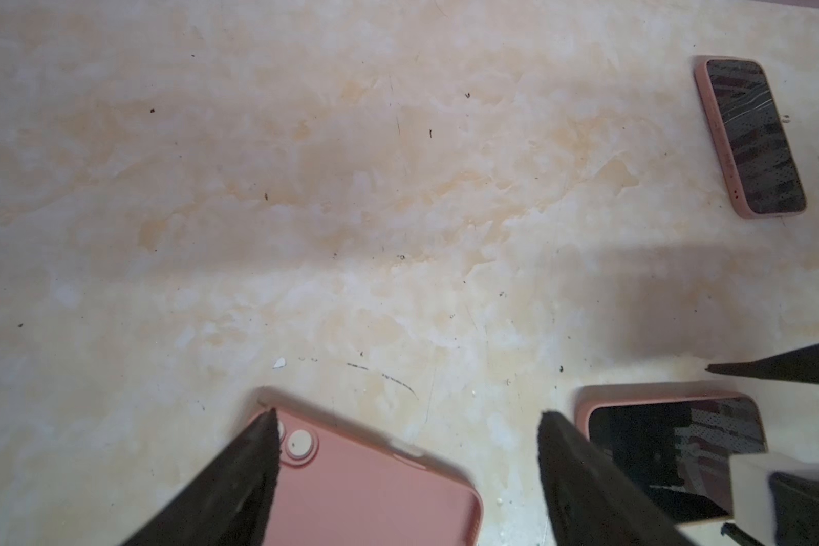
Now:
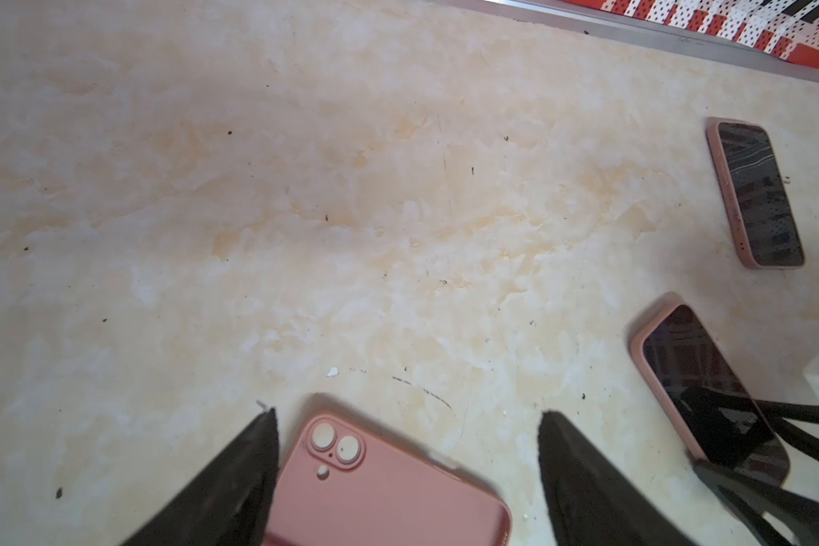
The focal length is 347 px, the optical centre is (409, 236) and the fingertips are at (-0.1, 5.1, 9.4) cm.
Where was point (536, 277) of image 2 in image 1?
[505, 244]
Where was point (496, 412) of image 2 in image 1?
[464, 393]
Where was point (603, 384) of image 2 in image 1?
[583, 354]
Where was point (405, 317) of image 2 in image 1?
[359, 298]
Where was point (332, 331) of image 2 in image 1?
[277, 319]
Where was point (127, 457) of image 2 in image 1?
[53, 470]
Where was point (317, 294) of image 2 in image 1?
[259, 280]
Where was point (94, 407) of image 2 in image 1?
[13, 420]
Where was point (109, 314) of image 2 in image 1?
[25, 319]
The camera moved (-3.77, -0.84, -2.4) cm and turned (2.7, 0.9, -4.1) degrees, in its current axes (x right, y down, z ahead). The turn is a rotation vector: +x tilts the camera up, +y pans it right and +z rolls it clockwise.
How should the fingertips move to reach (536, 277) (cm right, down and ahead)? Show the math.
In image 1: (505, 244)
Lens distortion: small
Without the rotation = (505, 244) rotated by (-2.7, -0.9, 4.1) degrees = (498, 267)
Disparity in x = 498 - 536 = -38 px
Pixels from centre = 498 - 409 = 89 px
Depth = (focal length * move right - pixels from centre * move ahead) / disparity = (347 * (-3.77) - 89 * (-2.4)) / (-38) = (-1308.19 - (-213.6)) / (-38) = -1094.59 / (-38) = 28.8 cm
Right of the camera ~ 10.6 cm
Down from the camera ~ 3.2 cm
From the fingertips = (right, down, depth) - fingertips = (10.6, 3.2, 28.8) - (-0.1, 5.1, 9.4) = (10.7, -1.9, 19.4) cm
Would closing now pinch that exact spot? no
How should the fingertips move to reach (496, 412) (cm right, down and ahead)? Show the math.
In image 1: (464, 393)
Lens distortion: small
Without the rotation = (464, 393) rotated by (-2.7, -0.9, 4.1) degrees = (447, 416)
Disparity in x = 447 - 496 = -49 px
Pixels from centre = 447 - 409 = 38 px
Depth = (focal length * move right - pixels from centre * move ahead) / disparity = (347 * (-3.77) - 38 * (-2.4)) / (-49) = (-1308.19 - (-91.2)) / (-49) = -1216.99 / (-49) = 24.8 cm
Right of the camera ~ 6.2 cm
Down from the camera ~ 11.9 cm
From the fingertips = (right, down, depth) - fingertips = (6.2, 11.9, 24.8) - (-0.1, 5.1, 9.4) = (6.3, 6.8, 15.4) cm
Would closing now pinch that exact spot? no
